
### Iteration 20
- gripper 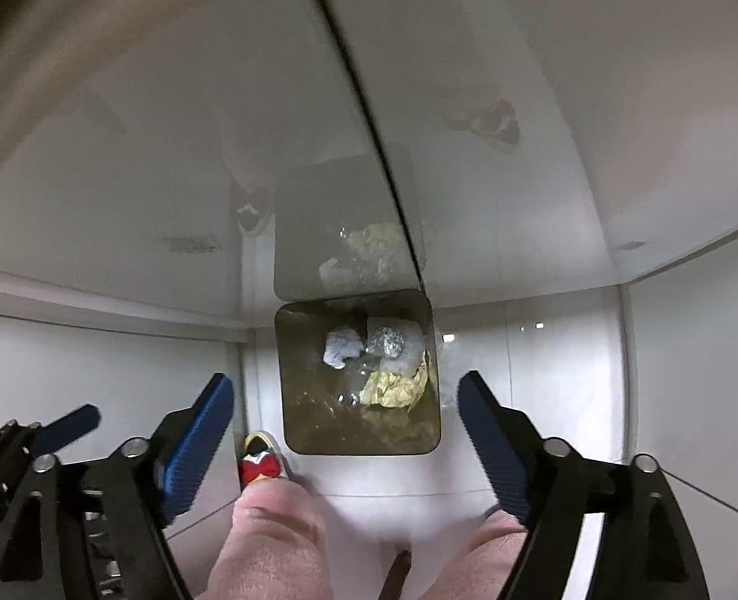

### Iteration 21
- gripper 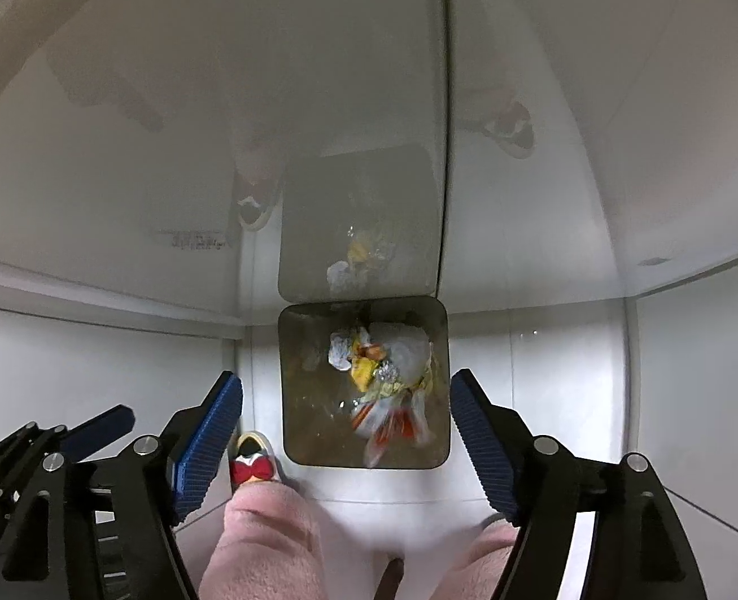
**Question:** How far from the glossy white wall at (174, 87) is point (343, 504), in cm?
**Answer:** 79.8cm.

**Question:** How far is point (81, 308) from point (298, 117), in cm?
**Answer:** 45.1cm.

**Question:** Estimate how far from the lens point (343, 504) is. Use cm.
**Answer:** 67.7cm.

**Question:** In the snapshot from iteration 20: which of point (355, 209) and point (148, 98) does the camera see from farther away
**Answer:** Point (355, 209).

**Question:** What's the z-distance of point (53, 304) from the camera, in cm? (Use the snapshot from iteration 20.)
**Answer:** 30.8cm.

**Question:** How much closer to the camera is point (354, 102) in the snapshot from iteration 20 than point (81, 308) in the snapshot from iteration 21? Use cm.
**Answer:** 25.2cm.

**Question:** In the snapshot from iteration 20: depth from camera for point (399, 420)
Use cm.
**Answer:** 39.4cm.

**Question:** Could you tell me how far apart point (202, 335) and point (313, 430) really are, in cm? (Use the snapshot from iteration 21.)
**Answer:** 35.9cm.

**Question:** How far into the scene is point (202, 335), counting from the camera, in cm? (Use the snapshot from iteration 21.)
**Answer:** 62.3cm.

